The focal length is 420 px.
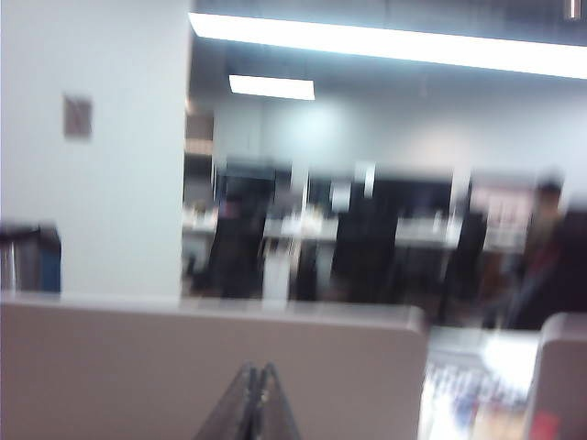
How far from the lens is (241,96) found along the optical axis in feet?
16.107

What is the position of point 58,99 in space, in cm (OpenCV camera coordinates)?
(-118.4, -58.8, 206.4)

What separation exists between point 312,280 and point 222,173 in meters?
1.507

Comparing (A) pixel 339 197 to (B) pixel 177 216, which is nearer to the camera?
(B) pixel 177 216

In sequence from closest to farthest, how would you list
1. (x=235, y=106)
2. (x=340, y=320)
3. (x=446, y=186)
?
(x=340, y=320)
(x=446, y=186)
(x=235, y=106)

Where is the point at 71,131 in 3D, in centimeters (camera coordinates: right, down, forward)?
(-114.8, -44.0, 211.4)

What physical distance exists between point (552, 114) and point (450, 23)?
4.858 feet

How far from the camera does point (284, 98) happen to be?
4889 mm

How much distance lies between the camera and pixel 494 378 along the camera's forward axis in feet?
4.092

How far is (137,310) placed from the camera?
27.96 inches

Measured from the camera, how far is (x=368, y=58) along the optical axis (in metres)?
4.694

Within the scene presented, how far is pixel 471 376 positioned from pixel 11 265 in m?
1.360

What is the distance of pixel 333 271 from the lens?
3.488m

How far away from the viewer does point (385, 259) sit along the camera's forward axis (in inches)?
131.32

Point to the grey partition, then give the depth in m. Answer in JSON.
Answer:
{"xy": [210, 367], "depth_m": 0.723}

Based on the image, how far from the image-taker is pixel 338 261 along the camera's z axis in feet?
11.106

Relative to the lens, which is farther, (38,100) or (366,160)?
(366,160)

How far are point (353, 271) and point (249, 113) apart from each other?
8.246ft
